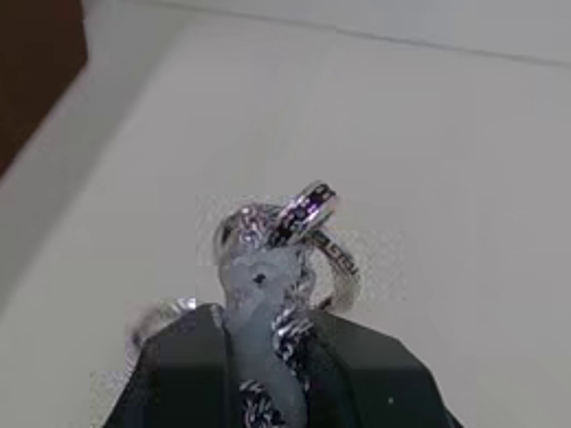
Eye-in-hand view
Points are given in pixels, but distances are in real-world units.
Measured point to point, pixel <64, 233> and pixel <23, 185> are 2 centimetres apart.
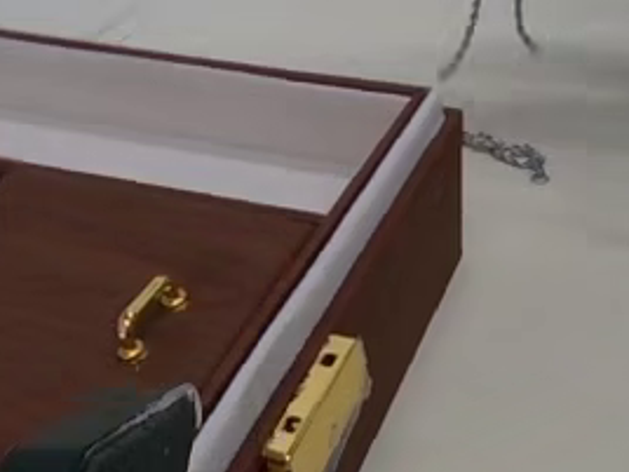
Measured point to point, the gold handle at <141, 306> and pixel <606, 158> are 20 centimetres apart.
